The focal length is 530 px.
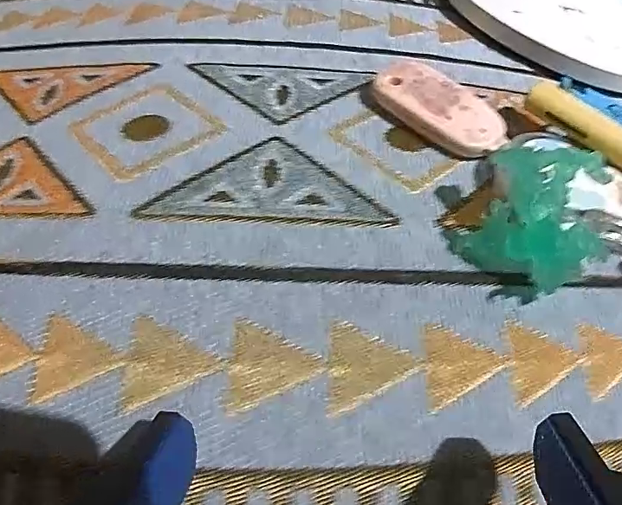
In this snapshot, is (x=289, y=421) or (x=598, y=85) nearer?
(x=289, y=421)

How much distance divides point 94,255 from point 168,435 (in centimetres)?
7.3

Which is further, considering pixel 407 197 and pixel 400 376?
pixel 407 197

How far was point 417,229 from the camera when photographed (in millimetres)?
172

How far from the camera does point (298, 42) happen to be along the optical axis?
0.774 ft

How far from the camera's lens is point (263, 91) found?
21.0 cm

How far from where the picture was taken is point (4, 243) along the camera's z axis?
0.499ft

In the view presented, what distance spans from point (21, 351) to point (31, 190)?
0.062 m

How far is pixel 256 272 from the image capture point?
0.156m

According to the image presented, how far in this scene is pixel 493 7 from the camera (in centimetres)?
25.5

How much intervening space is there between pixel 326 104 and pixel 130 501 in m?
0.168

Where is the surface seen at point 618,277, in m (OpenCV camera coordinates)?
(0.110, 0.008, 0.169)

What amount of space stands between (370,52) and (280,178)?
9.7cm

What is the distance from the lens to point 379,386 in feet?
0.448

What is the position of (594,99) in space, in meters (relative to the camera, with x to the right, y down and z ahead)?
(0.132, -0.075, 0.219)

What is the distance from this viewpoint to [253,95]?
8.16 inches

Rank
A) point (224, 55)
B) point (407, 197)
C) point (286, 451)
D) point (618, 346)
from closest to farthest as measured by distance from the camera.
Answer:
1. point (286, 451)
2. point (618, 346)
3. point (407, 197)
4. point (224, 55)

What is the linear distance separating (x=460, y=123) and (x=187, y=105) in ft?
0.346

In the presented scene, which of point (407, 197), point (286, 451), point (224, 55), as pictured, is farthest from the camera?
point (224, 55)

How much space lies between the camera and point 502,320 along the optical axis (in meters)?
0.153

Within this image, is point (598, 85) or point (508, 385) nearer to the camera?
point (508, 385)

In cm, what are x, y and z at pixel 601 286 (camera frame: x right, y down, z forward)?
(10.1, 1.1, 16.5)

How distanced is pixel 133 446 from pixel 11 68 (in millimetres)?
198
